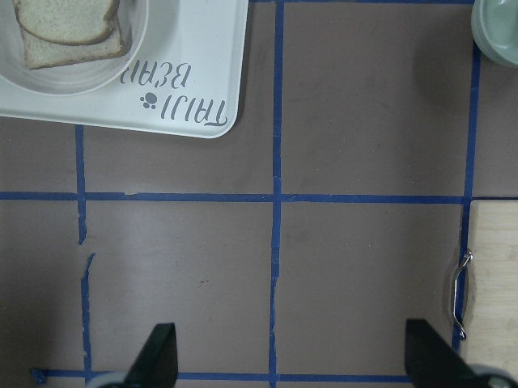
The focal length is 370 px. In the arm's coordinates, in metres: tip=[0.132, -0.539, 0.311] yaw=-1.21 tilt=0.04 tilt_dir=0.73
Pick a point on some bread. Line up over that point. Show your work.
Bread: at (63, 22)
Spot straight below the gripper: (275, 227)
Gap right in the image: about -0.237 m
Gap up in the image: about 0.244 m
Image right, in the arm's axes = (cos(yaw), sin(yaw)) = (cos(-1.21), sin(-1.21)) = (0.353, -0.936)
Image up, in the arm's axes = (-sin(yaw), cos(yaw)) = (0.936, 0.353)
Move = gap right * image right + gap up * image up = -0.237 * (0.353, -0.936) + 0.244 * (0.936, 0.353) = (0.145, 0.308) m
Target = tip + move = (0.132, -0.539) + (0.145, 0.308) = (0.277, -0.231) m
Length of the move = sqrt(0.145^2 + 0.308^2) = 0.340 m
Lined up before moving (within 0.02 m)? 0.340 >= 0.02, so no
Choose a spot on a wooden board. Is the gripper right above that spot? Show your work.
Wooden board: at (490, 345)
Spot straight below the gripper: (275, 227)
Gap right in the image: about 0.271 m
Gap up in the image: about -0.157 m
Image right, in the arm's axes = (cos(yaw), sin(yaw)) = (cos(-1.21), sin(-1.21)) = (0.353, -0.936)
Image up, in the arm's axes = (-sin(yaw), cos(yaw)) = (0.936, 0.353)
Move = gap right * image right + gap up * image up = 0.271 * (0.353, -0.936) + (-0.157) * (0.936, 0.353) = (-0.051, -0.309) m
Target = tip + move = (0.132, -0.539) + (-0.051, -0.309) = (0.081, -0.848) m
Length of the move = sqrt((-0.051)^2 + (-0.309)^2) = 0.313 m
Lined up (within 0.02 m)? 0.313 >= 0.02, so no
